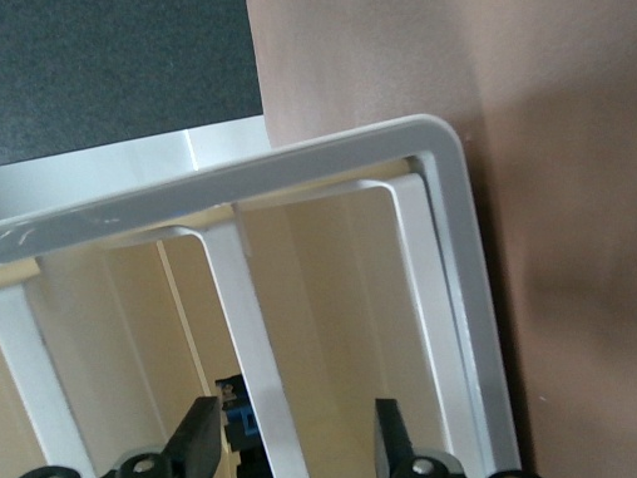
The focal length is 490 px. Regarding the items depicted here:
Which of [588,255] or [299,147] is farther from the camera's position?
[299,147]

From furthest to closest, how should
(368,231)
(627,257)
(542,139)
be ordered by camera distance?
(368,231) → (542,139) → (627,257)

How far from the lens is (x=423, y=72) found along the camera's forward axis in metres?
0.20

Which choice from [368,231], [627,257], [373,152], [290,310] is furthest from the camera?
[290,310]

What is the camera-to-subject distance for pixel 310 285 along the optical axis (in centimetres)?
20.8

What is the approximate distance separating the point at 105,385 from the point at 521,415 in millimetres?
162

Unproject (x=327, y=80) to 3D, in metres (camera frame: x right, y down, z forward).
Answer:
(0.006, -0.105, 0.326)

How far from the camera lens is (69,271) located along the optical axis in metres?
0.18

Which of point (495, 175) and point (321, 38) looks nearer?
point (495, 175)

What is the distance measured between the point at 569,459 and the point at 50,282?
187 millimetres

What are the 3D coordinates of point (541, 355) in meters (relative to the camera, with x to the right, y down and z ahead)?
(0.077, 0.040, 0.165)

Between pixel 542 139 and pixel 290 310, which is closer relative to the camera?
pixel 542 139

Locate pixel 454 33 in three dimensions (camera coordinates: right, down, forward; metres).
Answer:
(0.048, -0.072, 0.172)

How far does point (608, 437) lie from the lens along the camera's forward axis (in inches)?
5.54

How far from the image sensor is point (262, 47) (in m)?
0.51

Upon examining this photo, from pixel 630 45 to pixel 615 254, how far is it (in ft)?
0.16

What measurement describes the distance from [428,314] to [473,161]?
0.06 meters

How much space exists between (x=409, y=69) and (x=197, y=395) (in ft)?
0.79

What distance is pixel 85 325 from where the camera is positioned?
0.608ft

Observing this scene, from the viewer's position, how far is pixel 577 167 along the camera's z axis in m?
0.13

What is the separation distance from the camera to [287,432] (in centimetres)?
16.9

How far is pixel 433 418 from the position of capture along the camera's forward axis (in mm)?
196

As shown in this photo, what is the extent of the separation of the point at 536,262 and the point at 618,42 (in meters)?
0.07
